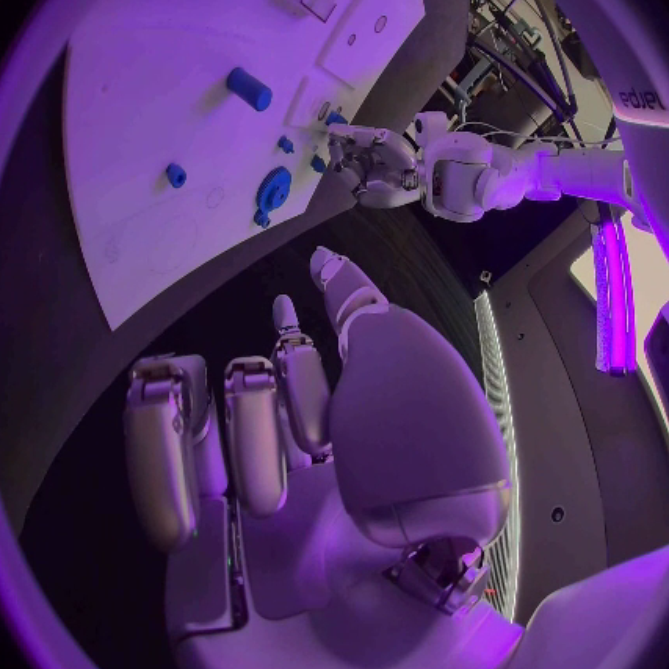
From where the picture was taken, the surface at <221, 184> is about 7 inches away.
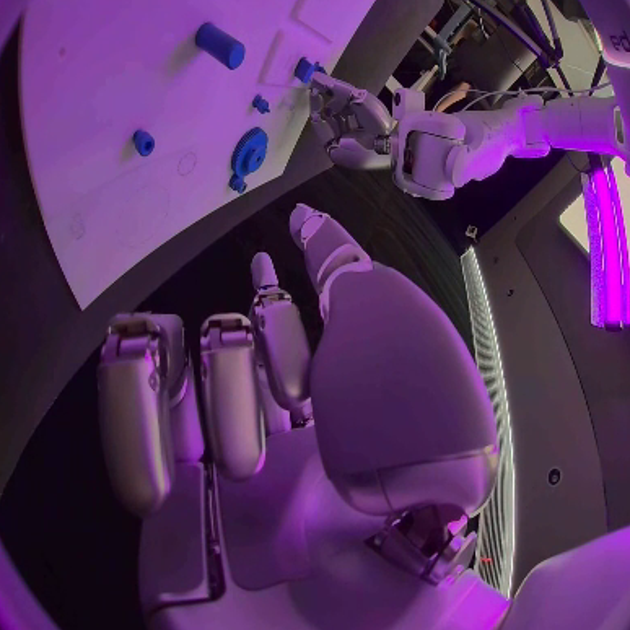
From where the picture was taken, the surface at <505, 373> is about 49 inches away.
